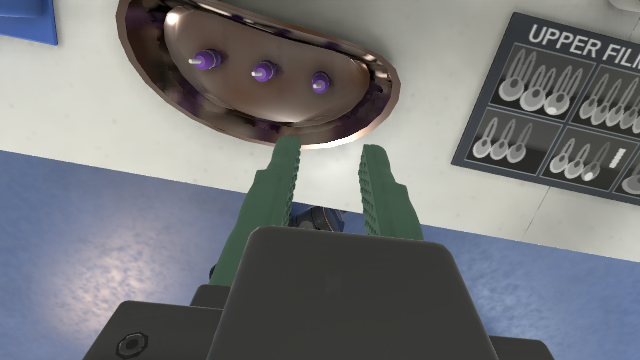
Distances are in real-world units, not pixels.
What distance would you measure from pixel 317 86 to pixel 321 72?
34mm

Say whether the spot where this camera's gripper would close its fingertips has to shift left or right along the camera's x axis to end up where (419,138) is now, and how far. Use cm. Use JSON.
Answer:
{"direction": "right", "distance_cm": 8.5}

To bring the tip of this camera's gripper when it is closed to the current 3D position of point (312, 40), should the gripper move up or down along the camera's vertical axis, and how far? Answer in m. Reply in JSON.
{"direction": "up", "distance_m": 0.095}

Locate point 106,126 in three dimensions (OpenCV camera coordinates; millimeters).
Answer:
(-193, -48, 299)

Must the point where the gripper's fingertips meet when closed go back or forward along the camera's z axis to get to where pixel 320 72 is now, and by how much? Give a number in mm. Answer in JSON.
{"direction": "forward", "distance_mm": 102}

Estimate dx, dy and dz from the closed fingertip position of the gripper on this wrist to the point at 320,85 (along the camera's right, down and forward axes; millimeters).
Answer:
(-5, -58, 79)

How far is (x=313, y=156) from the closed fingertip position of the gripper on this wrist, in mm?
141

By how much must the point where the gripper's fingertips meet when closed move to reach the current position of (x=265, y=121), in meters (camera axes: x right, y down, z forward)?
(-0.053, -0.039, 0.124)

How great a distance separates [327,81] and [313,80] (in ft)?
0.035

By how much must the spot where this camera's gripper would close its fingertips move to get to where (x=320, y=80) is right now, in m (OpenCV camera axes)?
(-0.005, -0.062, 0.079)

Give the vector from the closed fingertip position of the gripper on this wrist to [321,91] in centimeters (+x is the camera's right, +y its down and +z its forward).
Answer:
(-0.4, -5.5, 8.4)

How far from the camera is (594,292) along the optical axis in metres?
1.521

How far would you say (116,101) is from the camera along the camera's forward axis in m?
0.290

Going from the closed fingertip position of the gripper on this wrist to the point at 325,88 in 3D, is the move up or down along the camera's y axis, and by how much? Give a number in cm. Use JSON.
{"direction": "up", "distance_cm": 5.7}

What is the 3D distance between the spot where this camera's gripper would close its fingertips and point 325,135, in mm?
110

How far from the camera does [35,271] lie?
151.3cm

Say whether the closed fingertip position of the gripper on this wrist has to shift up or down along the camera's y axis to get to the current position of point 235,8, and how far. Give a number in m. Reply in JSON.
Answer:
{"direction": "up", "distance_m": 0.105}

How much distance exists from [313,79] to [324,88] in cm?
1.1

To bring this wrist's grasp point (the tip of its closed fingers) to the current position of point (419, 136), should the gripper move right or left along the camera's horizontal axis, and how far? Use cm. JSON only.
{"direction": "right", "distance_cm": 8.5}

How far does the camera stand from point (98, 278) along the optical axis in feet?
5.003
